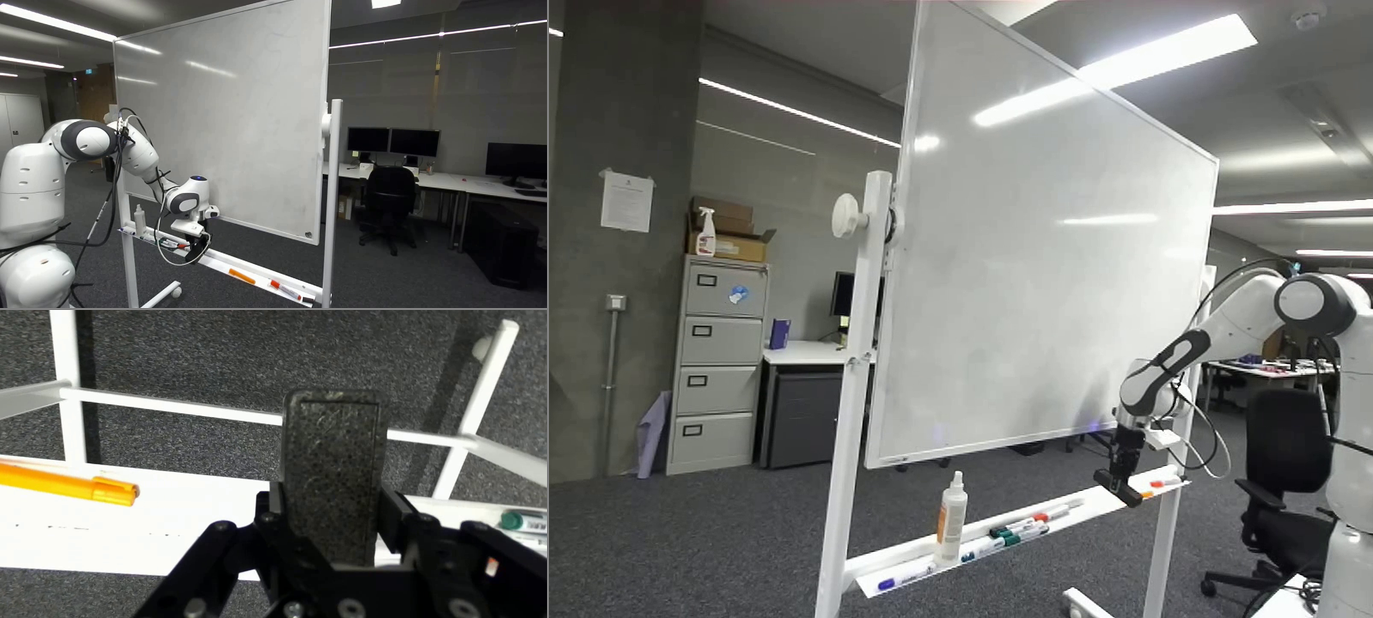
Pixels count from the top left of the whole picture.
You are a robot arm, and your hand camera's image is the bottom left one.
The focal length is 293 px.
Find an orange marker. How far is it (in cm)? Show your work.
Position in the image: (64, 483)
Edge pixels: (67, 496), (70, 475)
Apparent size = √((70 − 67)² + (496 − 475)²) = 21 px
Actual size ≈ 1.7 cm
Depth = focal length × actual size / apparent size = 293 × 1.7 / 21 = 23.7 cm
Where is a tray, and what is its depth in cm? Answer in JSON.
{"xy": [171, 502], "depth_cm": 25.6}
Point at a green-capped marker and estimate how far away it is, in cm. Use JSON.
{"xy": [523, 523], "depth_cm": 27.6}
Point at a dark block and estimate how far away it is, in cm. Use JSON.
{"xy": [334, 447], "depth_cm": 14.8}
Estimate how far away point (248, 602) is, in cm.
133.7
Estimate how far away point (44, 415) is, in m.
0.968
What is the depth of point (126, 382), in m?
0.947
